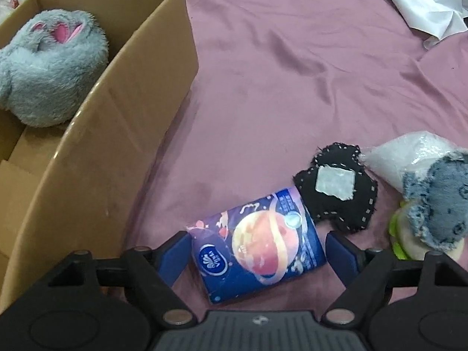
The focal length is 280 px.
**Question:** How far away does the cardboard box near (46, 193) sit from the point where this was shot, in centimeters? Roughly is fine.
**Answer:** 8 centimeters, roughly.

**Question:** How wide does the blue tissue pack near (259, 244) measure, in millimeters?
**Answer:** 48 millimeters or so.

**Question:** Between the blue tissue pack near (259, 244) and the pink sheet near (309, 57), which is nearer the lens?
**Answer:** The blue tissue pack is the nearer one.

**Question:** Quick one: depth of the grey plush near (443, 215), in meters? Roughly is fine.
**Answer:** Around 0.14 meters.

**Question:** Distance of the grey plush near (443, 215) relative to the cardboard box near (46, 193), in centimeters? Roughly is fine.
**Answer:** I'd say 19 centimeters.

